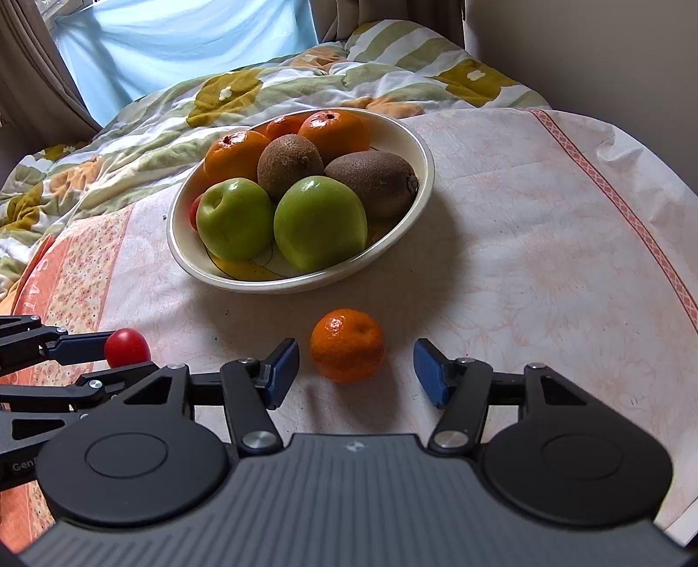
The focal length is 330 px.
- Let's figure out how wide the small orange mandarin is. Tell me briefly.
- Roughly 32 millimeters.
- Work out how far the wide cream ceramic bowl is from the camera's viewpoint. Answer in a sentence.
- It's roughly 227 millimeters from the lens.
- how far the wide cream ceramic bowl at column 419, row 144 from the pale floral tablecloth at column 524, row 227
Tell me briefly.
- ~99 millimeters
- If you measured from the camera, would the small orange mandarin or the pale floral tablecloth be closer? Tell me briefly.
- Should be the small orange mandarin.
